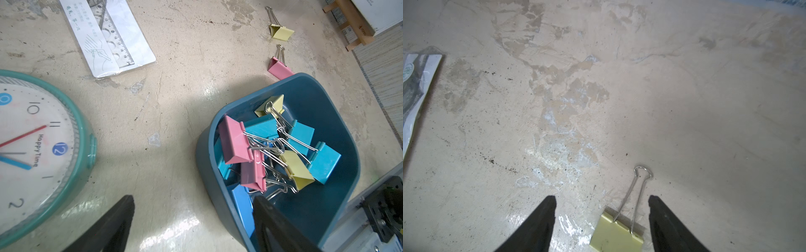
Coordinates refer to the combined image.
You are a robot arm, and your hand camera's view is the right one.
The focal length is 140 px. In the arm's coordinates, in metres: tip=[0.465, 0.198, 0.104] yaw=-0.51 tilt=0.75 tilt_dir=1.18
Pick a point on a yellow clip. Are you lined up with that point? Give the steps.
Yellow clip: at (617, 235)
Where the gripper would land, going straight down: (610, 189)
Offset right in the picture ≈ 0.007 m
Offset up in the picture ≈ -0.047 m
Picture right, in the arm's axes = (cos(yaw), sin(yaw)) = (cos(-0.51), sin(-0.51)) = (0.873, -0.488)
Picture up, in the arm's axes = (-sin(yaw), cos(yaw)) = (0.488, 0.873)
Move = offset right · picture right + offset up · picture up = 0.007 · (0.873, -0.488) + (-0.047) · (0.488, 0.873) = (-0.017, -0.044) m
Target = tip + move = (0.465, 0.198) + (-0.017, -0.044) = (0.448, 0.154) m
Distance to move = √((-0.017)² + (-0.044)²) = 0.047 m
Lined up (within 0.02 m)? 0.047 ≥ 0.02, so no
